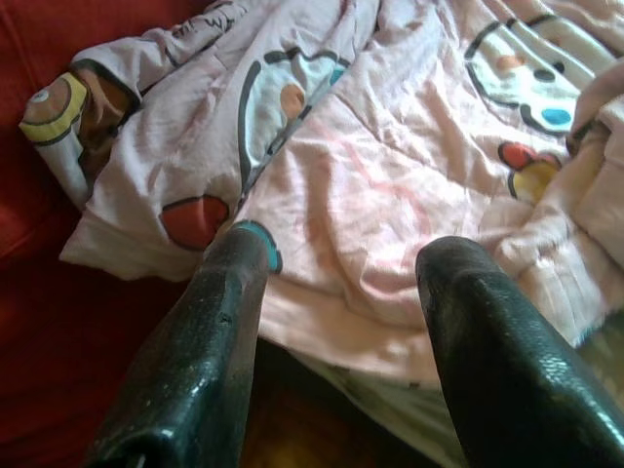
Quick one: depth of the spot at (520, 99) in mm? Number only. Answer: 420
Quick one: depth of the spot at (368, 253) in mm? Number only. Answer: 306
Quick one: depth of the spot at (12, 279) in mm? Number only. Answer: 349
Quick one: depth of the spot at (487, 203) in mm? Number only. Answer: 344
